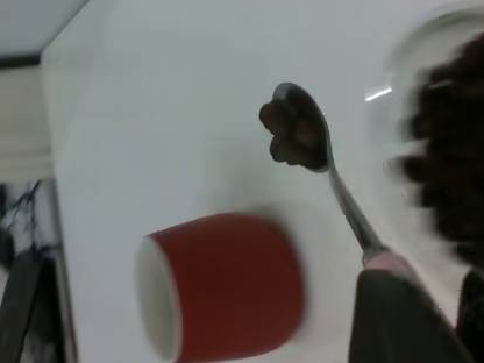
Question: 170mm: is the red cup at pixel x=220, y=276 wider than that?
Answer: No

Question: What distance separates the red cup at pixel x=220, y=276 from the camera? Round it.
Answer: 42cm

